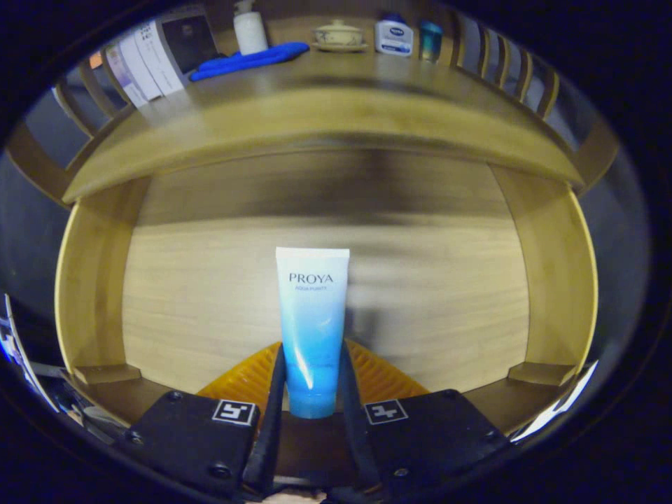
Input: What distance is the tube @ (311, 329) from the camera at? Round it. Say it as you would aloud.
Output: Eleven centimetres.
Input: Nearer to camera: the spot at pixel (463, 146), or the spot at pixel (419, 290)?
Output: The spot at pixel (463, 146).
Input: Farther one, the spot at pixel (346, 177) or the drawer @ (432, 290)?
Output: The spot at pixel (346, 177).
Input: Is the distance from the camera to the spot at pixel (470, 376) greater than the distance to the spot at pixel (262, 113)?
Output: Yes.
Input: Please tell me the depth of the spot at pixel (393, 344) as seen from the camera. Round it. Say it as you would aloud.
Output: Seventeen centimetres.
